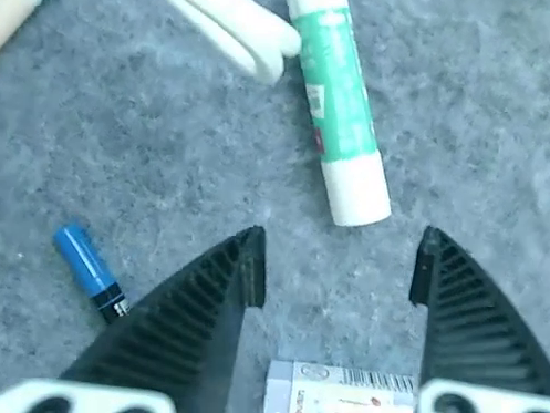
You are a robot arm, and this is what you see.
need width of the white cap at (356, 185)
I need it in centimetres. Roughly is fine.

Just about 2 cm.

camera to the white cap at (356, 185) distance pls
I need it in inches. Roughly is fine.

Estimated at 6 in.

